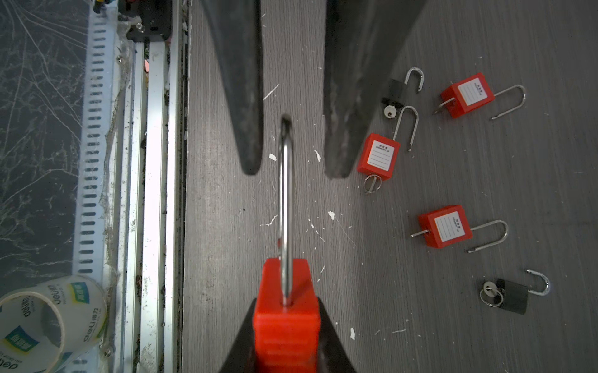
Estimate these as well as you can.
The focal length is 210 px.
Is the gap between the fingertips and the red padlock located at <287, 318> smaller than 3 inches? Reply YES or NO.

YES

